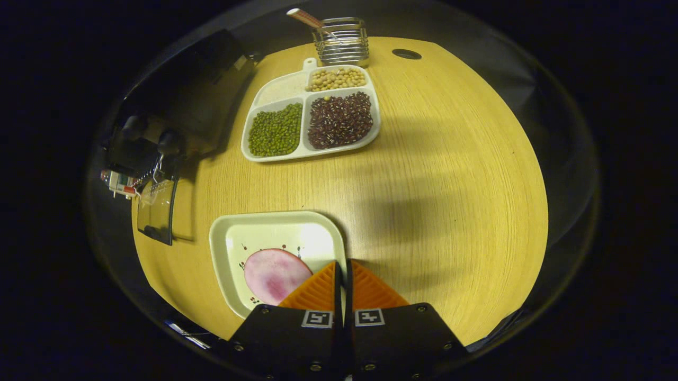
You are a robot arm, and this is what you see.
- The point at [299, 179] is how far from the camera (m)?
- Approx. 0.163 m.
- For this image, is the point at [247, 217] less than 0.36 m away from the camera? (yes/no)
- Yes.
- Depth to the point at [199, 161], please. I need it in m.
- Approx. 0.202 m.
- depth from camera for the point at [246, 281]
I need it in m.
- Approx. 0.144 m.
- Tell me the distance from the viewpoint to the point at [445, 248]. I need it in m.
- Approx. 0.127 m.
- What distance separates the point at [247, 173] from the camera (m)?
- Approx. 0.176 m.
